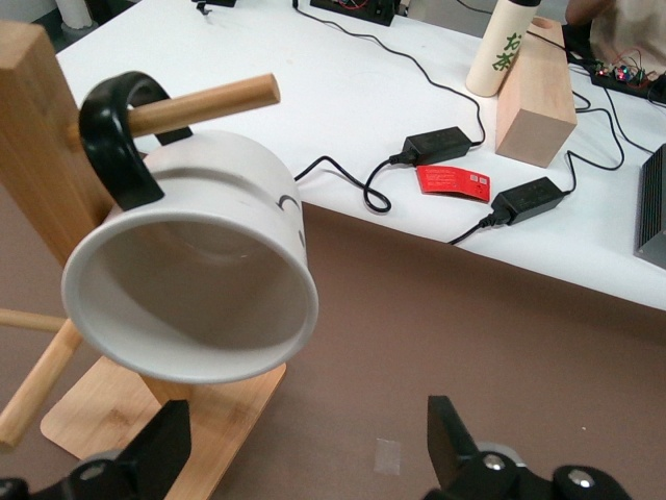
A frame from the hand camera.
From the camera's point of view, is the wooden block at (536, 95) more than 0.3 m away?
yep
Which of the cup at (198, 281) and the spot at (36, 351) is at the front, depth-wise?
the cup at (198, 281)
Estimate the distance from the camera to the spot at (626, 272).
about 0.575 m
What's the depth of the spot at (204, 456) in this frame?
about 0.348 m
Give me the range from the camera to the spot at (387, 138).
about 0.682 m
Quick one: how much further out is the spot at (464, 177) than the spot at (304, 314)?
about 0.464 m
